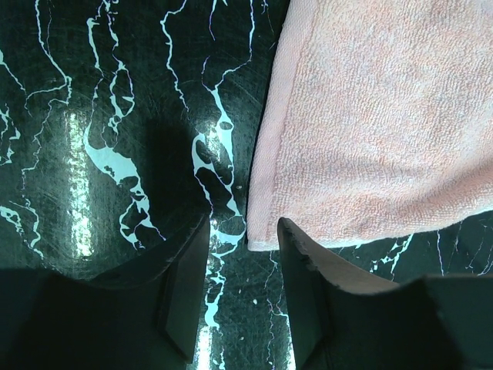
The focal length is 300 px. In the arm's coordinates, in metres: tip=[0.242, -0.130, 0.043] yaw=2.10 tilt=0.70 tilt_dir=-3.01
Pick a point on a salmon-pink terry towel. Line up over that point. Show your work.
Salmon-pink terry towel: at (373, 150)
Going straight down, the gripper lands at: (225, 206)
Offset right in the picture ≈ 0.102 m
Offset up in the picture ≈ 0.032 m
Picture right, in the arm's axes = (cos(yaw), sin(yaw)) = (cos(2.10), sin(2.10)) = (-0.505, 0.863)
Picture up, in the arm's axes = (-sin(yaw), cos(yaw)) = (-0.863, -0.505)
Move = offset right × picture right + offset up × picture up = 0.102 × (-0.505, 0.863) + 0.032 × (-0.863, -0.505) = (-0.079, 0.072) m
Target = tip + move = (0.242, -0.130) + (-0.079, 0.072) = (0.163, -0.058) m
Length of the move = √((-0.079)² + 0.072²) = 0.107 m
Lined up before moving (within 0.02 m)? 0.107 ≥ 0.02, so no
